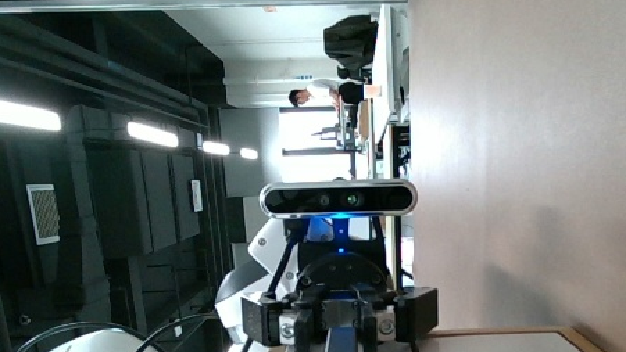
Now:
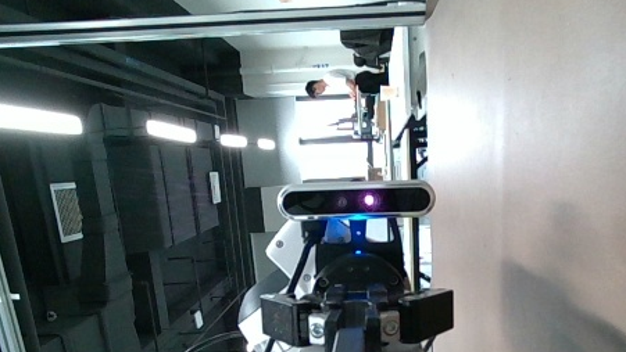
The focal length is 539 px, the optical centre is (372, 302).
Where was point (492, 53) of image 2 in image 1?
out of view
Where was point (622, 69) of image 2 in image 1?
out of view
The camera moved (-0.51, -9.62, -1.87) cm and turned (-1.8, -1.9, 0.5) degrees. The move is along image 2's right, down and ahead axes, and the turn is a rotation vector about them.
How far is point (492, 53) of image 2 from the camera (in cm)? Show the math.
Match in image 1: out of view, so can't triangulate
Depth ≈ 62.3 cm
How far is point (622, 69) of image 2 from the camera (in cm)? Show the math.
Match in image 1: out of view, so can't triangulate
Depth ≈ 30.6 cm
